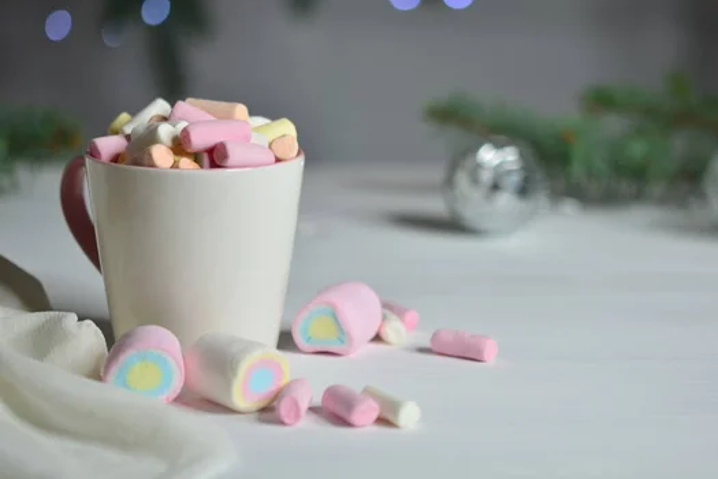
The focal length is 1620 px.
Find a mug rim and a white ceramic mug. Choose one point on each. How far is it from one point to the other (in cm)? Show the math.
Mug rim: at (190, 171), depth: about 63.4 cm
White ceramic mug: at (189, 242), depth: about 64.2 cm
Gap across the image: about 2.8 cm
Depth gap = 64.2 - 63.4 = 0.8 cm
Total distance = sqrt(gap across the image^2 + depth gap^2) = sqrt(2.8^2 + 0.8^2) = 2.9 cm
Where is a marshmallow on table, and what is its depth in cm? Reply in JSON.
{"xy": [235, 371], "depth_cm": 61.4}
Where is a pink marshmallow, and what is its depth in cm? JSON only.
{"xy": [339, 319], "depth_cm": 68.1}
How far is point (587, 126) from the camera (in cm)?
96.2
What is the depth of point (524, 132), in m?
0.988
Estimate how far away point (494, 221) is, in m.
0.907
